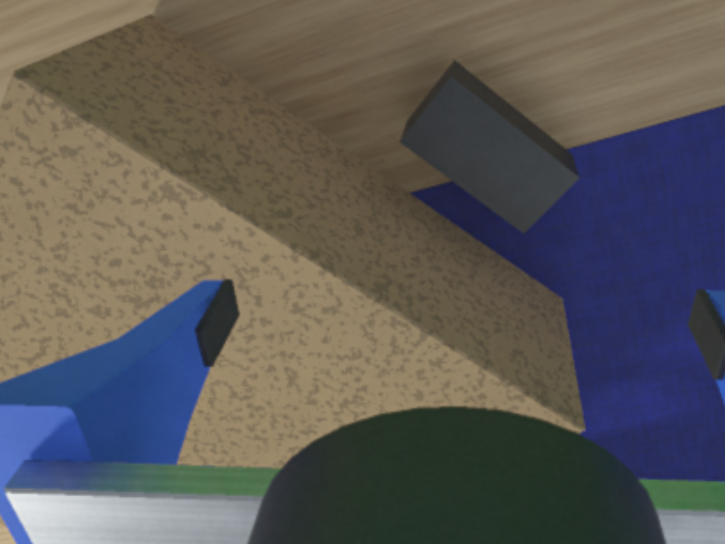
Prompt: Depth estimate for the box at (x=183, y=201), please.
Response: About 18.5 centimetres from the camera.

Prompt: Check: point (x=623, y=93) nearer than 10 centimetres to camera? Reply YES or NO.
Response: NO

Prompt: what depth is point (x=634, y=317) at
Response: Its depth is about 27.1 centimetres.

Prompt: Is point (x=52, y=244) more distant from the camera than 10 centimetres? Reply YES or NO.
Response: YES

